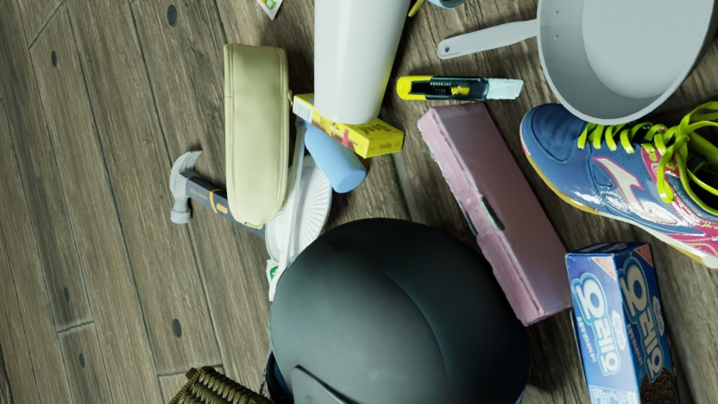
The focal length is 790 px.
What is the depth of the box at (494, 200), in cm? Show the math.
Endpoints: (443, 106), (556, 314)
Actual size: about 23.8 cm
Size in pixels = sqrt((556 - 443)^2 + (314 - 106)^2) = 237 px
Distance = focal length * actual size / size in pixels = 790 * 23.8 / 237 = 79.3 cm
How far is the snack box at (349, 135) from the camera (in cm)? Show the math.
Endpoints: (292, 107), (402, 148)
Actual size: about 14.6 cm
Size in pixels = sqrt((402 - 292)^2 + (148 - 107)^2) = 117 px
Distance = focal length * actual size / size in pixels = 790 * 14.6 / 117 = 98.6 cm
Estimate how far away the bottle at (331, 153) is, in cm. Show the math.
Endpoints: (306, 121), (351, 190)
Actual size: about 10.9 cm
Size in pixels = sqrt((351 - 306)^2 + (190 - 121)^2) = 82 px
Distance = focal length * actual size / size in pixels = 790 * 10.9 / 82 = 105.0 cm
